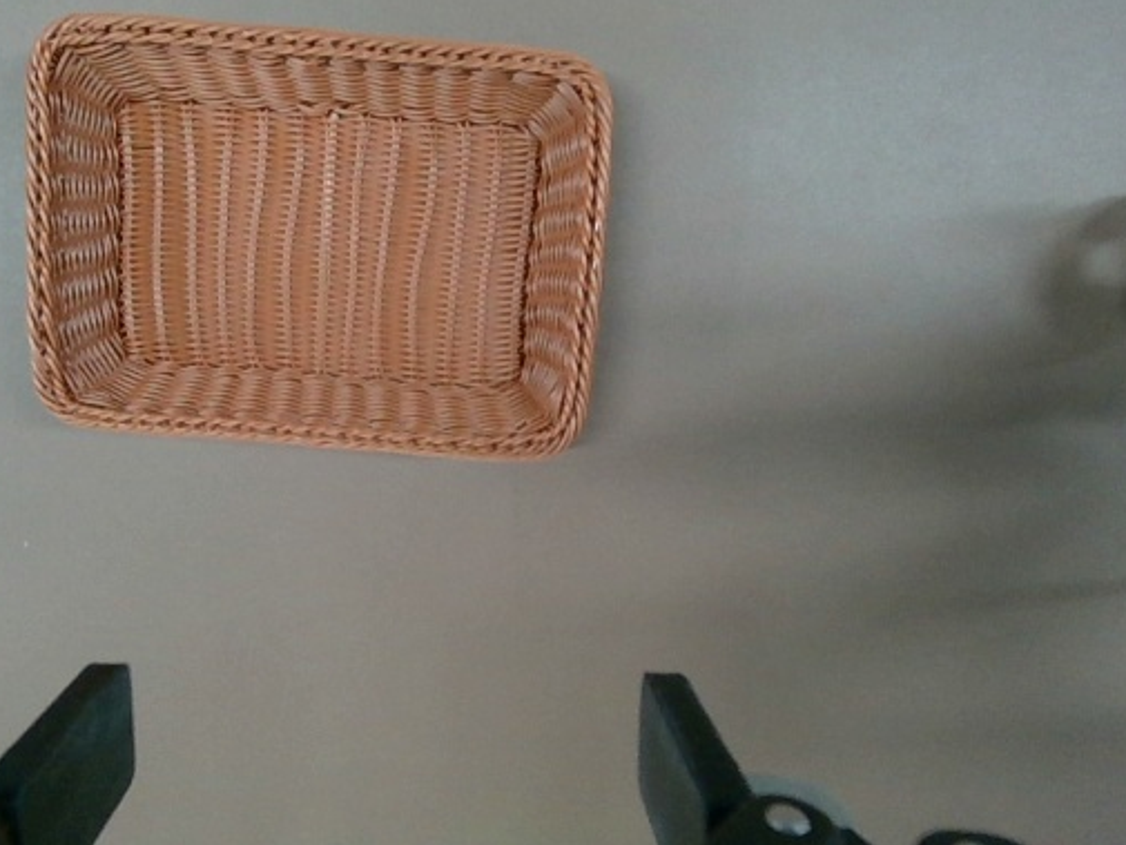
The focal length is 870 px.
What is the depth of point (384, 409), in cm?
56.9
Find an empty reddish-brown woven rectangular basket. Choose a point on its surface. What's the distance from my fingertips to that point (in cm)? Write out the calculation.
Where the fingertips would meet: pixel (387, 719), depth ≈ 16.4 cm
Empty reddish-brown woven rectangular basket: pixel (319, 235), depth ≈ 57.4 cm
Ahead = object depth - fingertip depth = 57.4 - 16.4 = 41.0 cm
Right of the fingertips ≈ -7.1 cm
Down from the fingertips ≈ -16.7 cm
Straight-line distance = √(ahead² + right² + down²) = √(41.0² + (-7.1)² + (-16.7)²) = 44.8 cm
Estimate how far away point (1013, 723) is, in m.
0.644
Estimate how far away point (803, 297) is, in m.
0.589
